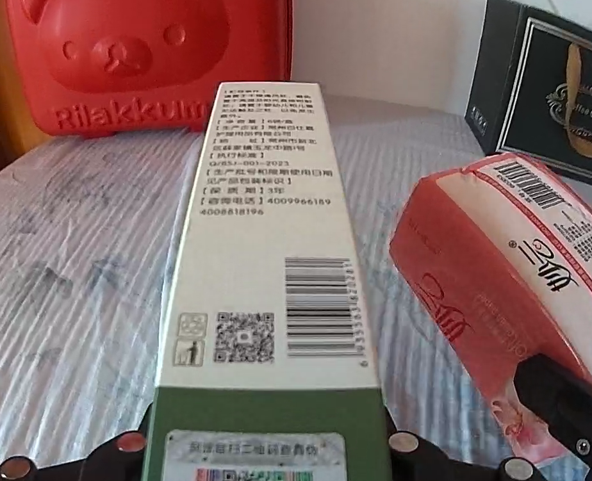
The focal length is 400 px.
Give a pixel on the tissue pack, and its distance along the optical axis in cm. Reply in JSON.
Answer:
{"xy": [534, 277], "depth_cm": 12.0}

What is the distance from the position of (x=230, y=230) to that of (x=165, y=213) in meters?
0.218

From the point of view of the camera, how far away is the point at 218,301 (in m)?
0.086

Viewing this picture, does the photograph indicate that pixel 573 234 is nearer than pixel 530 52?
Yes

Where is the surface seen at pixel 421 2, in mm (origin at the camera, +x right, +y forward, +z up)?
(159, 403, 293)

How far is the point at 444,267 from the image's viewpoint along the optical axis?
0.154 m

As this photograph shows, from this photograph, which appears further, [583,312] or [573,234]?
[573,234]

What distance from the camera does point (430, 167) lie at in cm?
36.8

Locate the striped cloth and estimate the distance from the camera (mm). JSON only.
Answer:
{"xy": [9, 315], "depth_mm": 208}

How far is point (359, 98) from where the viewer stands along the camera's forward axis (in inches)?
19.56

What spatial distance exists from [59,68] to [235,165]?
32.8 centimetres

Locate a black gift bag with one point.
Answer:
(585, 104)

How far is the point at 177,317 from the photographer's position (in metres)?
0.085

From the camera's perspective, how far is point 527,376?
107 millimetres

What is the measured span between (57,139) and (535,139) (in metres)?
0.549

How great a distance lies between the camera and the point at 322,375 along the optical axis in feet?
0.253

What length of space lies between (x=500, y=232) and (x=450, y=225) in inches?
0.80

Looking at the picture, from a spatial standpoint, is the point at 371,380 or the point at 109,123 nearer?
the point at 371,380

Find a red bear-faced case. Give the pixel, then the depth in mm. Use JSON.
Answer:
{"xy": [150, 27], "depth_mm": 290}

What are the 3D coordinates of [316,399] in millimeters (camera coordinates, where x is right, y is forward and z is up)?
(4, 73, -31)

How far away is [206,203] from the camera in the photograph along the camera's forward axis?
10.0 cm
